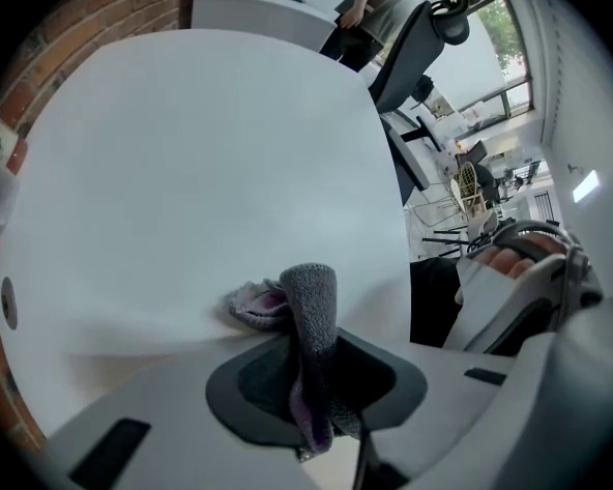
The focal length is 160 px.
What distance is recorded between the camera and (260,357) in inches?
2.31

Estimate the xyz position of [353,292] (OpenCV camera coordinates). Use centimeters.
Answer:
(4.8, 4.9, 15.2)

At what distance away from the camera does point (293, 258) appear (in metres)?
0.133

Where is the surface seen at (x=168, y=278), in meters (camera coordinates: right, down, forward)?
(-0.103, 0.023, 0.093)

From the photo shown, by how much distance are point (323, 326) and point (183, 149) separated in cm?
17.7

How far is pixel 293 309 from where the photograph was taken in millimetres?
86

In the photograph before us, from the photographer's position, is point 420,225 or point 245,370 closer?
point 245,370

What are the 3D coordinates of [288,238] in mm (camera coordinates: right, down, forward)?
(-16, -5, 135)

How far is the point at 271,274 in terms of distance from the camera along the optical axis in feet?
0.405

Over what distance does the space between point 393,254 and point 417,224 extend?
7.254 ft

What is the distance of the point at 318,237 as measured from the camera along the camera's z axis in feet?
0.476

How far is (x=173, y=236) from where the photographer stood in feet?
0.322

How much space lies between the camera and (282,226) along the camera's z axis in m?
0.134

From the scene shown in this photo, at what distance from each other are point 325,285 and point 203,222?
102 mm

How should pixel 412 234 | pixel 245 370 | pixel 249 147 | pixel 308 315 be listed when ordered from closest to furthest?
1. pixel 245 370
2. pixel 308 315
3. pixel 249 147
4. pixel 412 234

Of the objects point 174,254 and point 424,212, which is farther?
point 424,212

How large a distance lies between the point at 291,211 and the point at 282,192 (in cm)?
2.0

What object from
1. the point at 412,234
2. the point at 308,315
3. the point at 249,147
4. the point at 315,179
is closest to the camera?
the point at 308,315

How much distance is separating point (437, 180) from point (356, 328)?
3.736 m

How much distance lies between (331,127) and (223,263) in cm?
20.5

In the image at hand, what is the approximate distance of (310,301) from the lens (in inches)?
3.31

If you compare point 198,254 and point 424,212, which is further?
point 424,212

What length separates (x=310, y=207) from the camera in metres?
0.148
